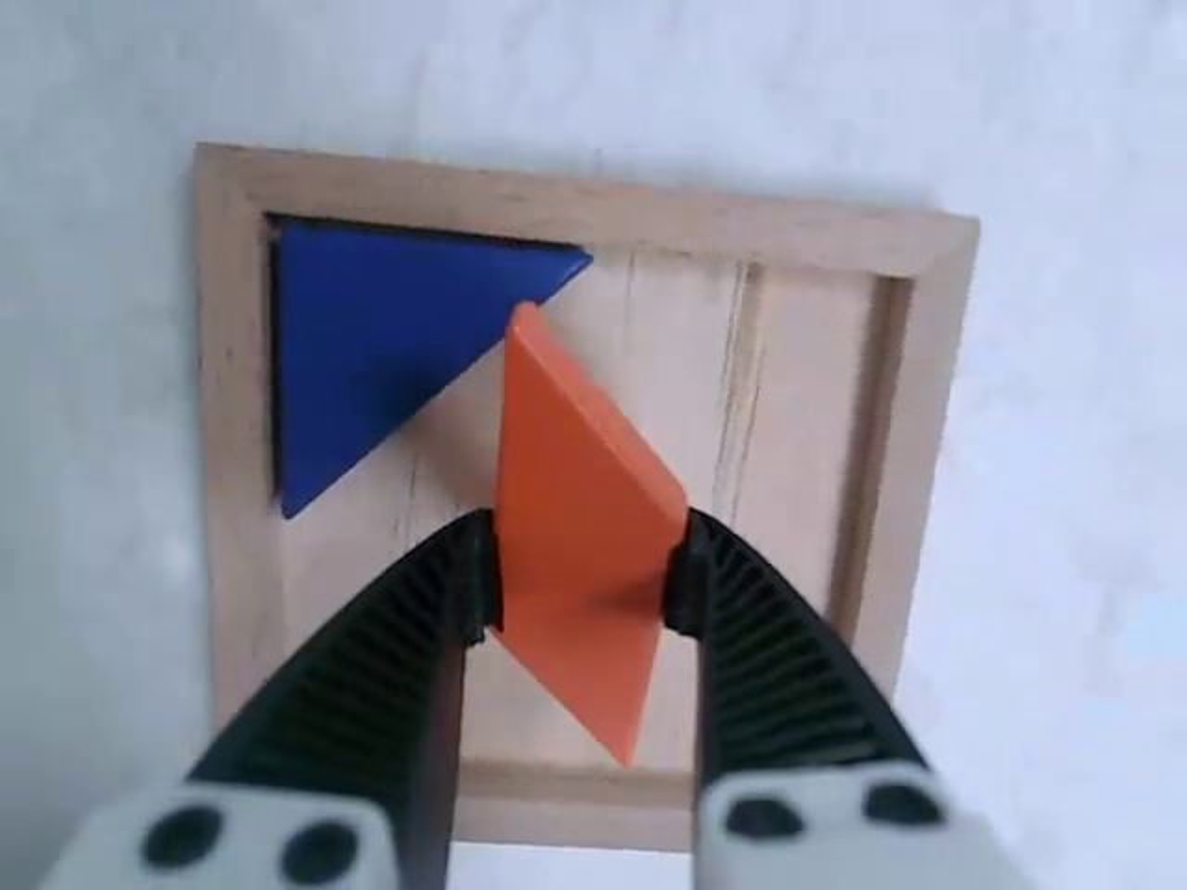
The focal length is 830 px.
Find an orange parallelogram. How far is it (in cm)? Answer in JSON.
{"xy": [566, 466], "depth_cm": 11.7}
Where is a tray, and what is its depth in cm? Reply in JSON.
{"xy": [918, 466], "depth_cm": 14.5}
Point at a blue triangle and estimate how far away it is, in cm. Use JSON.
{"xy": [373, 334], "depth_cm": 13.4}
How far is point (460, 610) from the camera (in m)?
0.111
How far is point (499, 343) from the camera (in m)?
0.140
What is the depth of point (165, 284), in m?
0.138
